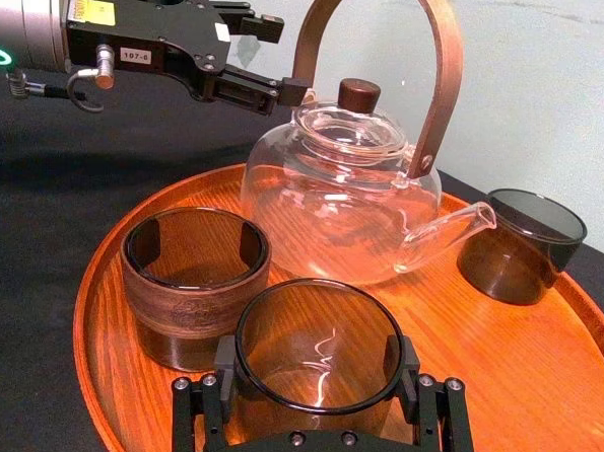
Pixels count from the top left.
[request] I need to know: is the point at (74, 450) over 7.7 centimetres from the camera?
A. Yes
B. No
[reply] A.
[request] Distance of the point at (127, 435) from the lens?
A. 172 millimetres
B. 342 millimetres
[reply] A.
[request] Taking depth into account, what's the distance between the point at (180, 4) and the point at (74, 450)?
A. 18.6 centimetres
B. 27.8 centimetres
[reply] B.
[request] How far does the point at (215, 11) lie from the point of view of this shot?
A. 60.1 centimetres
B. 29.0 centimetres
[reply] B.
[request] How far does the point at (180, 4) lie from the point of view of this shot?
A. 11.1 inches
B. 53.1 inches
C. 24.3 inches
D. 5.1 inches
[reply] A.
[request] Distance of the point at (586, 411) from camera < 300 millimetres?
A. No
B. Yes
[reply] B.
